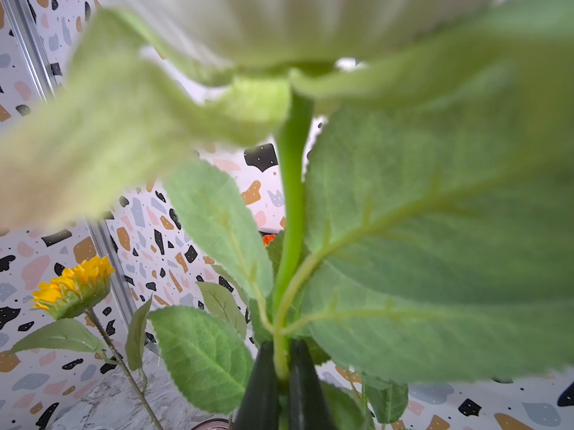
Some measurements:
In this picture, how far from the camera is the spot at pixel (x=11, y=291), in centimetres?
55.7 cm.
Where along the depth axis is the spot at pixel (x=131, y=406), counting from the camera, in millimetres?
598 mm.
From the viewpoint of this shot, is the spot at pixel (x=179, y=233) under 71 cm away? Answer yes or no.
Yes.
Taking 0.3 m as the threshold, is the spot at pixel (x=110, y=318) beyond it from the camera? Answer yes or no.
Yes.
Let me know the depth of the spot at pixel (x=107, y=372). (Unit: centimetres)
73.2 cm.
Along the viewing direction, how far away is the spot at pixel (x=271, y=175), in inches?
14.8 in.
